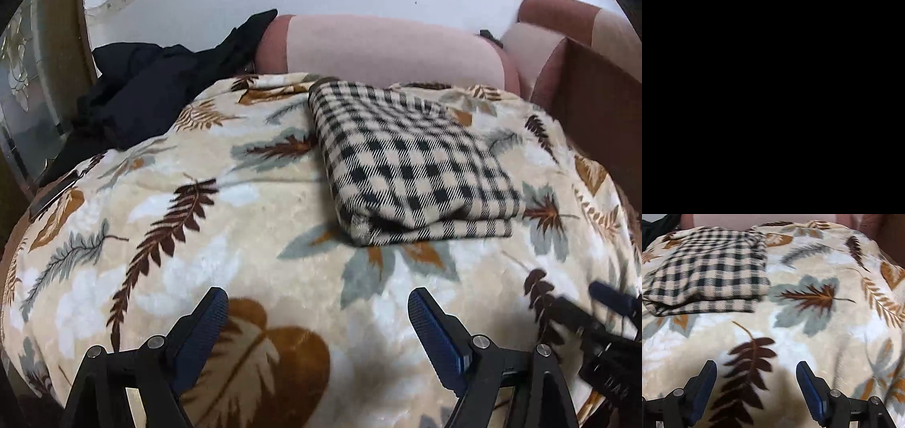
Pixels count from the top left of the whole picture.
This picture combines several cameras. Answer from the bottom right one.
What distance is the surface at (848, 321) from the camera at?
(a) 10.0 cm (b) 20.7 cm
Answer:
(b) 20.7 cm
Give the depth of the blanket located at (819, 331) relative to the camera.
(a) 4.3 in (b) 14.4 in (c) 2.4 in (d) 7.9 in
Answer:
(d) 7.9 in
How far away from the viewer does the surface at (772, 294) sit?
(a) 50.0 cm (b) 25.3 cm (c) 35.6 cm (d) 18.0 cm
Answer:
(b) 25.3 cm
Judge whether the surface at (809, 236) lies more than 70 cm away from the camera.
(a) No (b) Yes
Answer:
(a) No
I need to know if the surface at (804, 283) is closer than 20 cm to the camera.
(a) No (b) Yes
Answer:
(a) No
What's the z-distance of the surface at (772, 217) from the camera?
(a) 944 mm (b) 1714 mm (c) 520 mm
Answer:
(c) 520 mm
